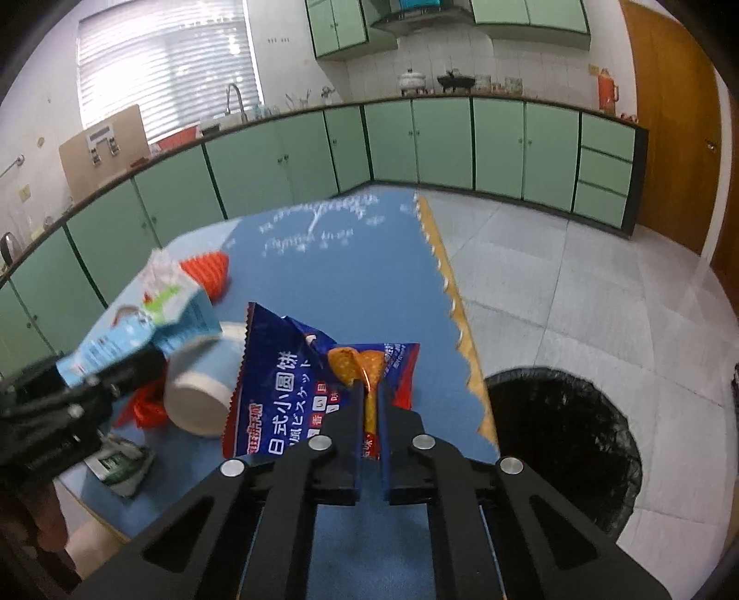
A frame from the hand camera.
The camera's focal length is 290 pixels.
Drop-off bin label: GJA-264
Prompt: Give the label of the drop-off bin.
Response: The drop-off bin label is GJA-264.

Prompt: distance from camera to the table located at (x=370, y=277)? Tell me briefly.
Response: Depth: 282 millimeters.

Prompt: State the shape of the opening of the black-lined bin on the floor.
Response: Roughly round

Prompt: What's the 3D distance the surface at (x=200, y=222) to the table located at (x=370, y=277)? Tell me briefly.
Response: Around 1486 millimeters.

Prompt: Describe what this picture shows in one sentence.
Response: A gripper reaches toward a dark blue snack package on a blue-covered table, with other items to the left and green kitchen cabinets in the background.

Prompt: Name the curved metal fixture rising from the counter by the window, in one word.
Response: Faucet

